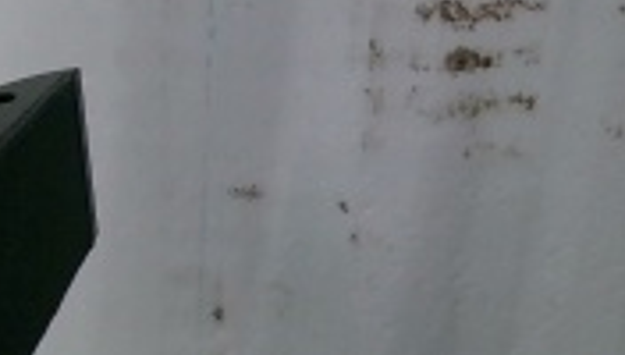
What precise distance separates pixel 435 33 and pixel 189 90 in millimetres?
59

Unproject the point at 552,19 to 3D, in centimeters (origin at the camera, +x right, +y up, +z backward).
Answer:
(5.3, 3.5, -16.8)

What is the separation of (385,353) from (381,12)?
3.20 inches

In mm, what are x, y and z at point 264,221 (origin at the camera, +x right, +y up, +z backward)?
(-11, -10, -187)

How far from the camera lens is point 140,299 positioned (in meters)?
0.20

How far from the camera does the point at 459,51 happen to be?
0.17 m

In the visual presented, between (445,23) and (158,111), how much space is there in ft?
0.23

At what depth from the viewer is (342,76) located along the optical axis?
0.18 m

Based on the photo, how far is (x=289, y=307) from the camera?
0.19 m

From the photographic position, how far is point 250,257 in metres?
0.19

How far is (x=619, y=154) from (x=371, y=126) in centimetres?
5.6

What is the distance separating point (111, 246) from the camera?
193 mm

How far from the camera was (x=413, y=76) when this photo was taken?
175 millimetres

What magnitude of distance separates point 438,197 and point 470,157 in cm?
1.2

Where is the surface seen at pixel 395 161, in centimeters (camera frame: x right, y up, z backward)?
(1.9, 0.4, -17.9)

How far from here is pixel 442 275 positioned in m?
0.18

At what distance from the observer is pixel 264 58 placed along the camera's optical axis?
178 millimetres

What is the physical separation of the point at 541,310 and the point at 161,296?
0.299 feet
